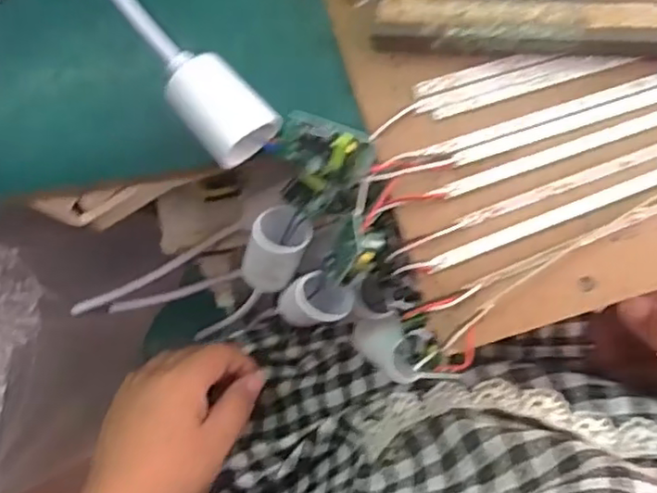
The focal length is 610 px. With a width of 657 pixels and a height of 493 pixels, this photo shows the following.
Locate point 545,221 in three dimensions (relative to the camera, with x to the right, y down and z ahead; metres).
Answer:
(0.094, -0.011, 0.257)

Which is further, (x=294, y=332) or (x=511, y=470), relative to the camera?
(x=294, y=332)

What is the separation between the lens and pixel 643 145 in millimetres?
252

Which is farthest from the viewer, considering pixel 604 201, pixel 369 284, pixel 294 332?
pixel 294 332

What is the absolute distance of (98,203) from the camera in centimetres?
32.6

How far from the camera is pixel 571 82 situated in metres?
0.257

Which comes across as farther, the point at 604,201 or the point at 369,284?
the point at 369,284

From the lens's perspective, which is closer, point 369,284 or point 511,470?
point 511,470

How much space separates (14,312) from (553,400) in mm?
363

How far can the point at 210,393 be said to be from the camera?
1.206ft

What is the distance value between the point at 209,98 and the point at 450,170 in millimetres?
108

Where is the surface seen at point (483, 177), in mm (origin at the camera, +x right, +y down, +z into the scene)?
(68, -30, 263)

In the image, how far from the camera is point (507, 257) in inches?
10.20

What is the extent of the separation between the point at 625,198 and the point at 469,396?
12.4 cm

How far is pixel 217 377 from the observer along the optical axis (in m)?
0.374

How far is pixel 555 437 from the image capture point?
0.859ft

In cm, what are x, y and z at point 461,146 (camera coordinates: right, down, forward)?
(5.9, -4.4, 26.5)

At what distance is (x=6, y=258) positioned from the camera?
444 millimetres

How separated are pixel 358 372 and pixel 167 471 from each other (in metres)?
0.126

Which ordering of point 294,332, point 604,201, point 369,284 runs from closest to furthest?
point 604,201 → point 369,284 → point 294,332

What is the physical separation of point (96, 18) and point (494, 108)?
19.2 cm

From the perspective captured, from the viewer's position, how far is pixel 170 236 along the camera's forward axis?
382 mm

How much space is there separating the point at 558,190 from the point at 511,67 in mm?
59
